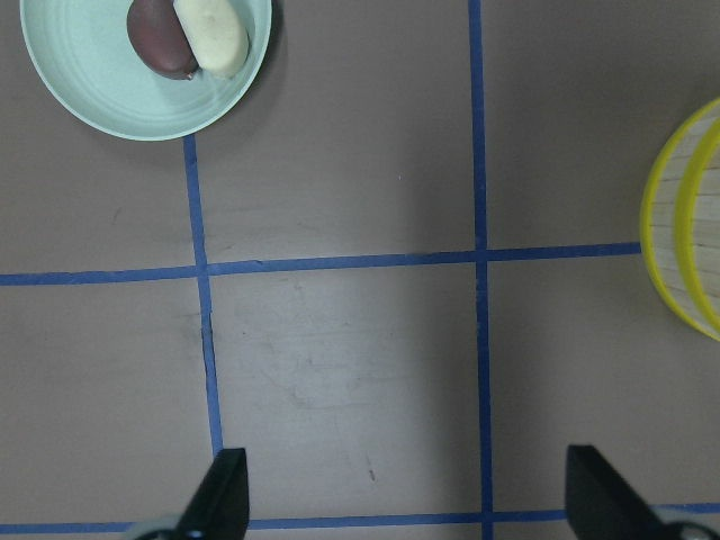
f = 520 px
> The surface at 486,287 to the surface at 669,461, how far, in inches? Use a full sentence.
As the crow flies, the surface at 486,287 to the surface at 669,461 is 9.1 in.
> The surface at 386,198 to the surface at 117,98, how far, in inches? Use a full sentence.
As the crow flies, the surface at 386,198 to the surface at 117,98 is 9.4 in.
> The surface at 600,410 to the surface at 28,75, how far, in inches? Use a full sentence.
As the crow flies, the surface at 600,410 to the surface at 28,75 is 22.4 in.
> distance camera the surface at 117,98
(in inches) Use a full sentence.
From the viewpoint of this photo, the surface at 117,98 is 17.0 in away.
